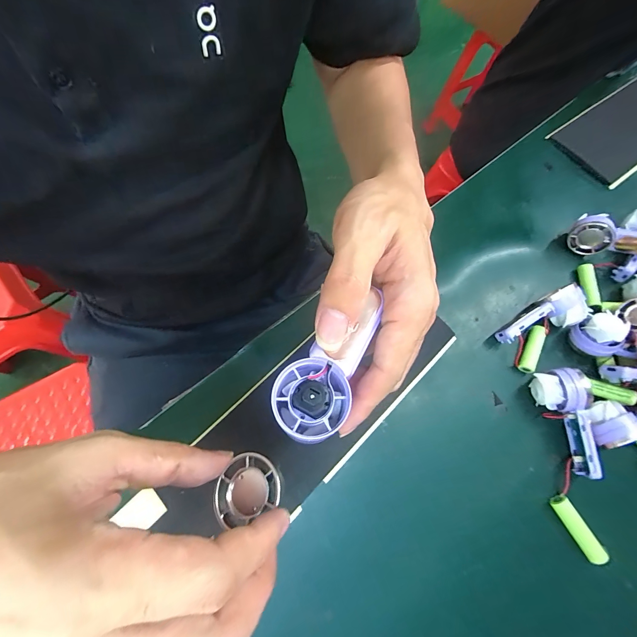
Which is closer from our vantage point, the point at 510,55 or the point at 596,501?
the point at 596,501

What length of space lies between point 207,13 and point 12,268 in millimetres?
780

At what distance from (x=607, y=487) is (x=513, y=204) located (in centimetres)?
32.1

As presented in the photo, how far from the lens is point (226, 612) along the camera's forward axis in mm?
116

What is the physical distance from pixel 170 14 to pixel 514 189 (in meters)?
0.42

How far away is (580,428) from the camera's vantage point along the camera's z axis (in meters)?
0.28

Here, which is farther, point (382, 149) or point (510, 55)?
point (510, 55)

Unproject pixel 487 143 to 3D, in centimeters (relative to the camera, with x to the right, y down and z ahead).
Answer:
(37.9, -39.3, 69.1)

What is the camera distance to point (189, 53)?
197mm

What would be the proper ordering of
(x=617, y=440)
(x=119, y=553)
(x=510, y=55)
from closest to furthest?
(x=119, y=553) → (x=617, y=440) → (x=510, y=55)

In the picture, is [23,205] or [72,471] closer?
[72,471]

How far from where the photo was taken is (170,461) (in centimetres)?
14.8

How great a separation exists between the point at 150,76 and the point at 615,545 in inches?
19.84

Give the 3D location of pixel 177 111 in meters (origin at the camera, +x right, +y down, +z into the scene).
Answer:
(-0.101, -0.149, 0.222)

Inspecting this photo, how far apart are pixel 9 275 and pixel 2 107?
682mm

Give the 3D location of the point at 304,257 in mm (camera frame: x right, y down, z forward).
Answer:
(-23, -98, 498)

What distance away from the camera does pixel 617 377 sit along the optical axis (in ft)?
0.94

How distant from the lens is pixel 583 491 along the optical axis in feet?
0.93

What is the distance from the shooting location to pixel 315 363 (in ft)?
0.54

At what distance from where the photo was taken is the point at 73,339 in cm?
42.0

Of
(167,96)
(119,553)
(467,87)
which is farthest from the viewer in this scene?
(467,87)

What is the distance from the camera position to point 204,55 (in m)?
0.20

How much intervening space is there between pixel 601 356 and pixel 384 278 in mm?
283
